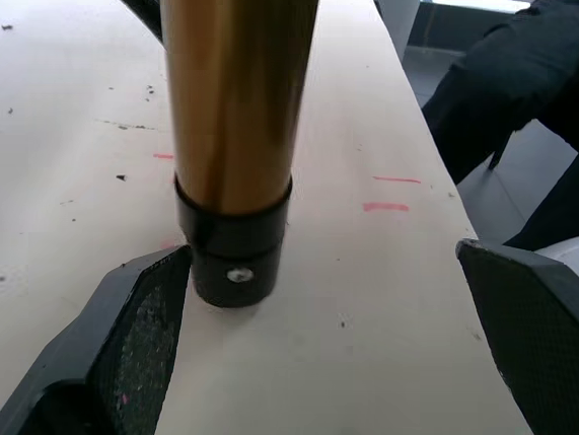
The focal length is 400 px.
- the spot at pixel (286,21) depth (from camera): 0.07 metres
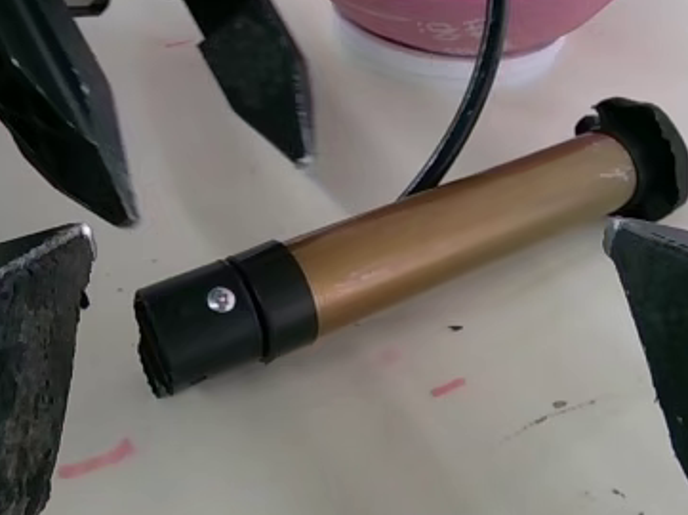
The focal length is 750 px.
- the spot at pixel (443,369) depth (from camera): 0.24 metres
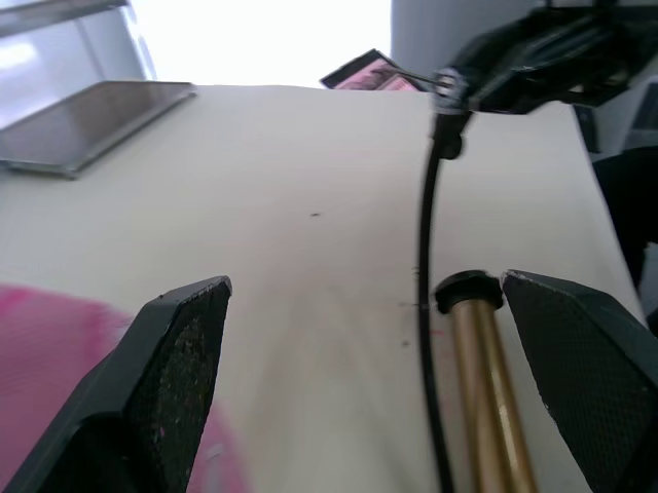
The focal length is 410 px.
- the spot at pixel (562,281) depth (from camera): 0.08 metres
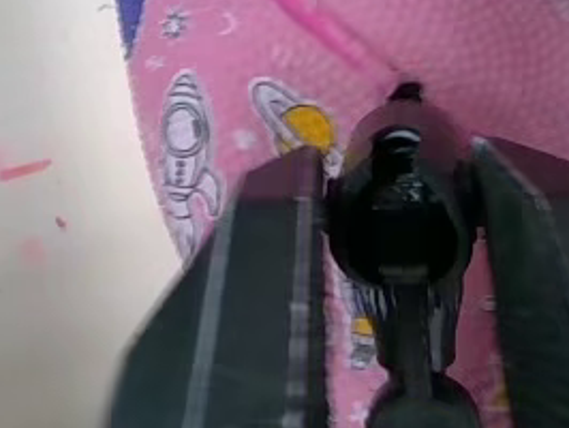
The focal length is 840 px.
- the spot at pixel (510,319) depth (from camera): 0.08 metres
